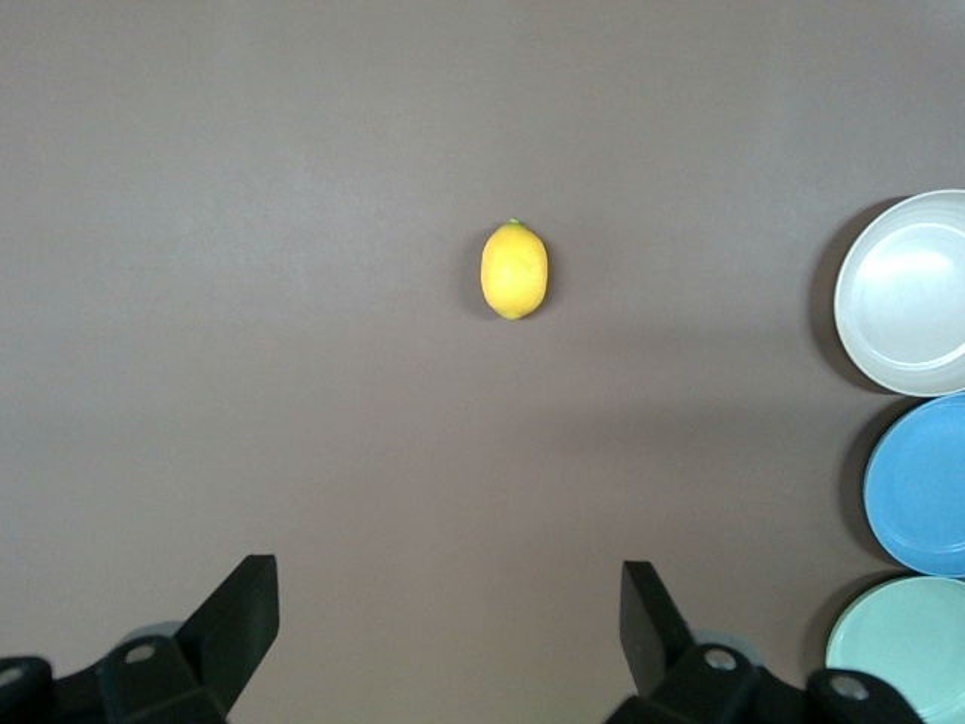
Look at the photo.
The straight-line distance between the gripper tips and the lemon at pixel (514,272) is 39.4 centimeters.
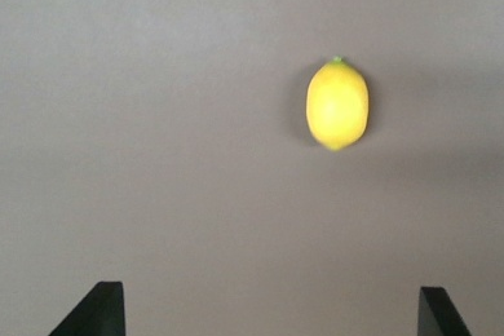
The straight-line distance between the gripper tips and the lemon at pixel (339,93) is 33.8 centimeters.
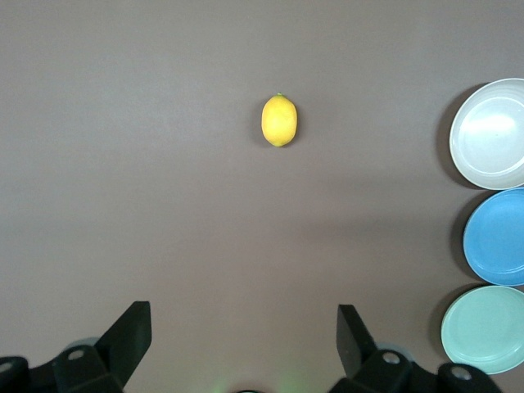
The straight-line distance between the gripper tips and the small oval bright yellow lemon at pixel (279,112) is 43.1 centimeters.
